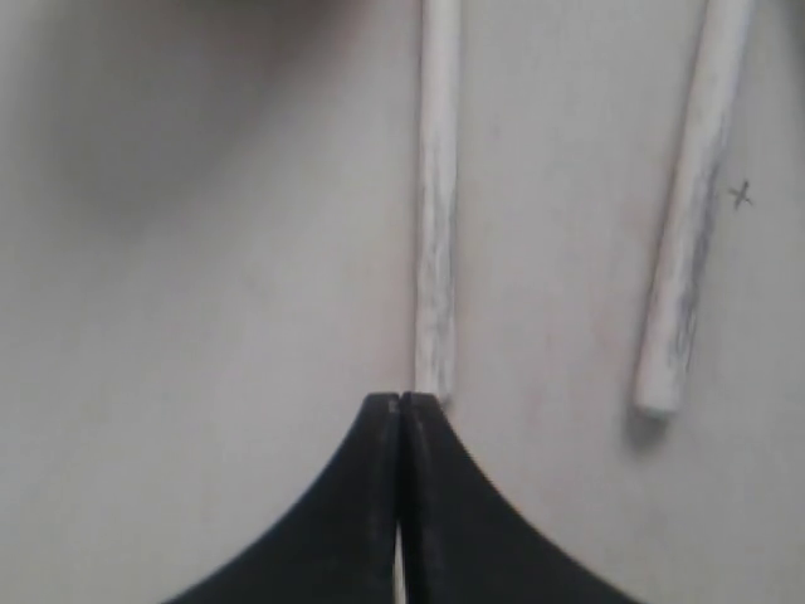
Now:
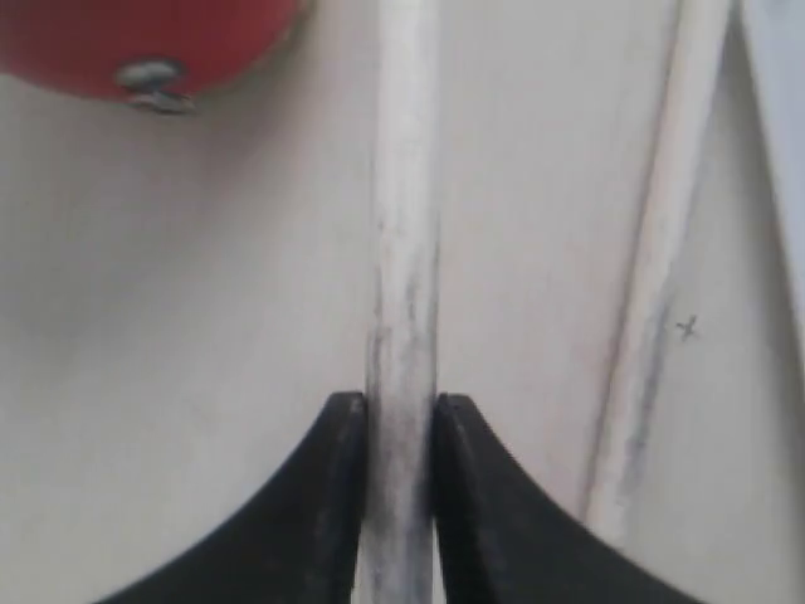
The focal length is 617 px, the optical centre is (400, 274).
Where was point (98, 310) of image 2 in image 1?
[167, 193]
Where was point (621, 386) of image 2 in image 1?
[671, 246]
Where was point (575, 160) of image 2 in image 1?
[622, 22]
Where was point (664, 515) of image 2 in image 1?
[717, 374]
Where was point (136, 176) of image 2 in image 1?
[200, 67]
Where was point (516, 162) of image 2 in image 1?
[562, 29]
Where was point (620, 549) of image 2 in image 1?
[671, 408]
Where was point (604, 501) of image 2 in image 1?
[653, 361]
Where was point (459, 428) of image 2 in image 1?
on the gripper
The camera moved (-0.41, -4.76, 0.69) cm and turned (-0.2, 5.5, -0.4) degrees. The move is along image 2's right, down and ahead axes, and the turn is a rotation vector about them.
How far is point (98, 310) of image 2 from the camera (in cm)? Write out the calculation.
Match in image 1: (167, 193)
Lens distortion: small
With the camera's turn undone = (167, 193) rotated by (0.2, -5.5, 0.4) degrees = (97, 185)
Disparity in y = 185 − 310 = -125 px
Pixels from centre = 185 − 274 = -89 px
Depth = (focal length × move down − pixels from centre × move ahead) ÷ disparity = (617 × (-4.76) − (-89) × 0.69) ÷ (-125) = (-2936.92 − (-61.41)) ÷ (-125) = -2875.51 ÷ (-125) = 23.0 cm
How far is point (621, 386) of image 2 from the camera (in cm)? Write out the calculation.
Match in image 1: (671, 246)
Lens distortion: small
With the camera's turn undone = (671, 246) rotated by (0.2, -5.5, 0.4) degrees = (603, 247)
Disparity in y = 247 − 386 = -139 px
Pixels from centre = 247 − 274 = -27 px
Depth = (focal length × move down − pixels from centre × move ahead) ÷ disparity = (617 × (-4.76) − (-27) × 0.69) ÷ (-139) = (-2936.92 − (-18.63)) ÷ (-139) = -2918.29 ÷ (-139) = 21.0 cm
